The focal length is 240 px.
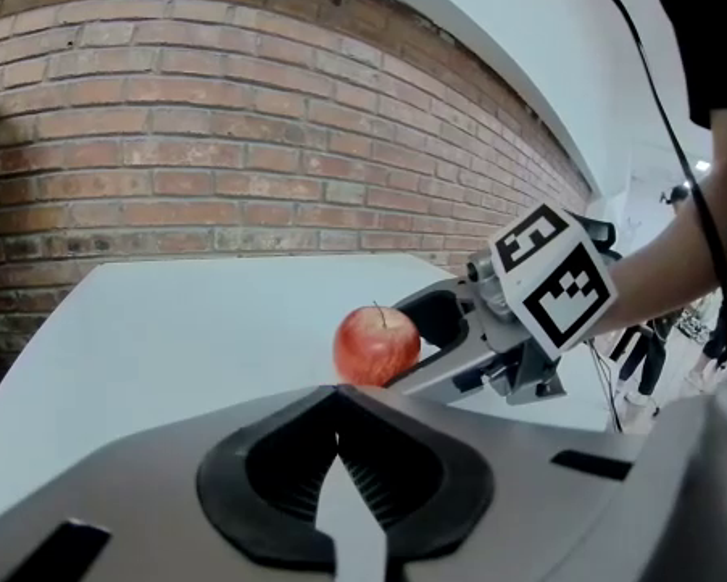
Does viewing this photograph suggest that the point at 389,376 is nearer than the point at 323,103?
Yes

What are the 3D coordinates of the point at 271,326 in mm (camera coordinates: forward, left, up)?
(305, 120, -48)

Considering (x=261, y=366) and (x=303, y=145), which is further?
(x=303, y=145)

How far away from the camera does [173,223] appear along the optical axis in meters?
0.388

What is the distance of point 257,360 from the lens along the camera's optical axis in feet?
0.798

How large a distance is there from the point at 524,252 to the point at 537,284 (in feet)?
0.100

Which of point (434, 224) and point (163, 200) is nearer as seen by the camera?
point (163, 200)

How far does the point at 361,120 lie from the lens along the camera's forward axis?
0.511m

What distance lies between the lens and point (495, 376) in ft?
0.572

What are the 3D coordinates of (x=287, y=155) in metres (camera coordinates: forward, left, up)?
(0.460, 0.159, 0.291)

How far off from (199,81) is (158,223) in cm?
28.9

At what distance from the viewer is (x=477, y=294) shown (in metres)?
0.200

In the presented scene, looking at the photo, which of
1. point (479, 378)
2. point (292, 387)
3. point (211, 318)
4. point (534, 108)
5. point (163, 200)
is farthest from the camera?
point (534, 108)

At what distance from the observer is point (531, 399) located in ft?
0.639

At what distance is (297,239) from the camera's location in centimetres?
55.5

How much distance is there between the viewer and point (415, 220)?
2.413ft

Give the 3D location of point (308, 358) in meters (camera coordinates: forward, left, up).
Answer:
(0.267, 0.061, -0.077)

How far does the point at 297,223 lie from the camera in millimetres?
538

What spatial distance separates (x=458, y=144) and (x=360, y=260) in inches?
20.71

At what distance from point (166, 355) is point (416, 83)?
2.651 ft

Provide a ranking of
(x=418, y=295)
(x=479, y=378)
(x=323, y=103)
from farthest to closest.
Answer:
(x=323, y=103) → (x=418, y=295) → (x=479, y=378)

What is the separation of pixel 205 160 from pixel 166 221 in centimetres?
14.5

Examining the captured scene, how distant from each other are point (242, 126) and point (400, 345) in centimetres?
49.2
